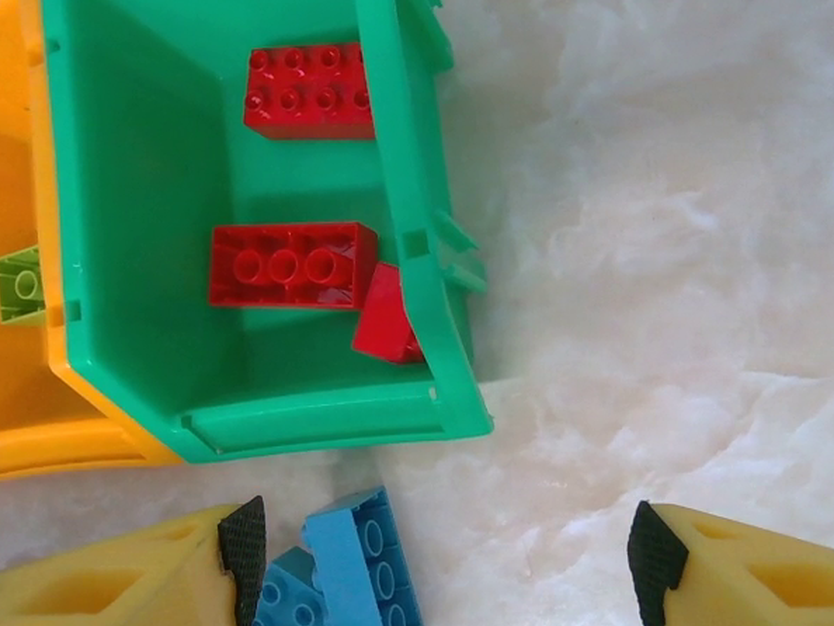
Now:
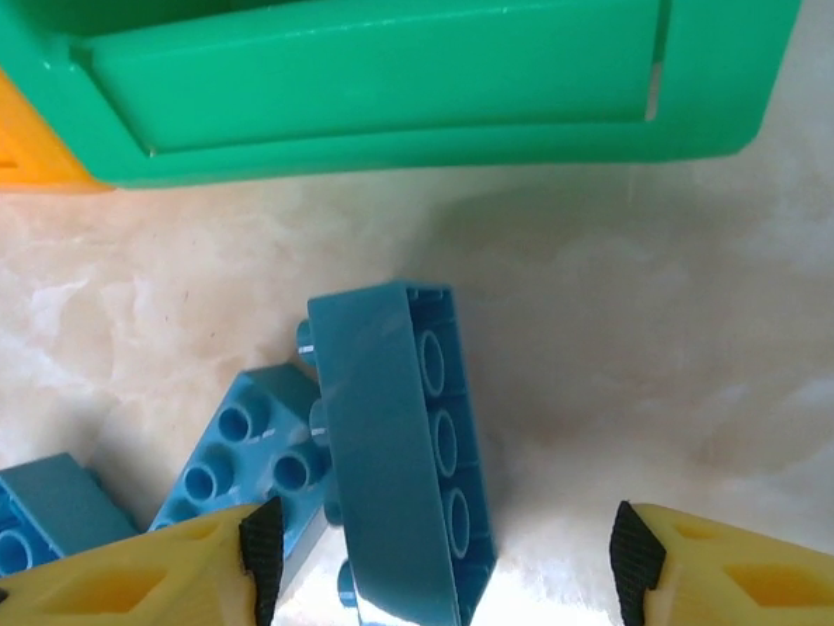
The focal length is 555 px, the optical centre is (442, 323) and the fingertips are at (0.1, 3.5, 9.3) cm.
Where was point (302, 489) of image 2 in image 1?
[311, 623]
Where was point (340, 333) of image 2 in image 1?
[321, 535]
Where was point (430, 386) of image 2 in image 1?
[371, 551]
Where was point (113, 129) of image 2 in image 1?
[200, 446]
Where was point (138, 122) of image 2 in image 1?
[212, 442]
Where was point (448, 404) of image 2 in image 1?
[386, 556]
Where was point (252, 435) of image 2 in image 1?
[280, 598]
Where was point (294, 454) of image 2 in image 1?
[303, 605]
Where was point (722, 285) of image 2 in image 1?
[519, 475]
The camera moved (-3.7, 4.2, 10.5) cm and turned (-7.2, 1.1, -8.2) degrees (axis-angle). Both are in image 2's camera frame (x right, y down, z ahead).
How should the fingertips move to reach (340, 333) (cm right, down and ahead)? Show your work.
In image 1: (321, 535)
Lens distortion: small
Corrected for the turn = (321, 535) rotated by (7.2, -1.1, 8.2) degrees = (291, 440)
Disparity in y = 440 − 333 = 107 px
Pixels from centre = 440 − 323 = 117 px
Depth = (focal length × move down − pixels from centre × move ahead) / disparity = (555 × 4.2 − 117 × 10.5) / 107 = (2331 − 1228.5) / 107 = 1102.5 / 107 = 10.3 cm
Right of the camera = (x − centre x) × depth / focal length = (340 − 442) × 10.3 / 555 = -1.9 cm
Down from the camera = (y − centre y) × depth / focal length = (333 − 323) × 10.3 / 555 = 0.2 cm
Offset = (right, down, depth) − fingertips = (-1.9, 0.2, 10.3) − (0.1, 3.5, 9.3) = (-2.0, -3.3, 1.0) cm
Would closing now pinch that exact spot? no
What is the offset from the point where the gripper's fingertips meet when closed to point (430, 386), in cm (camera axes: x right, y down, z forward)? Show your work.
In image 1: (371, 551)
Lens distortion: small
Corrected for the turn = (371, 551) rotated by (7.2, -1.1, 8.2) degrees = (338, 461)
Disparity in x = 338 − 430 = -92 px
Pixels from centre = 338 − 442 = -104 px
Depth = (focal length × move right − pixels from centre × move ahead) / disparity = (555 × (-3.7) − (-104) × 10.5) / (-92) = (-2053.5 − (-1092)) / (-92) = -961.5 / (-92) = 10.5 cm
Right of the camera = (x − centre x) × depth / focal length = (430 − 442) × 10.5 / 555 = -0.2 cm
Down from the camera = (y − centre y) × depth / focal length = (386 − 323) × 10.5 / 555 = 1.2 cm
Offset = (right, down, depth) − fingertips = (-0.2, 1.2, 10.5) − (0.1, 3.5, 9.3) = (-0.3, -2.3, 1.2) cm
Would closing now pinch that exact spot? no
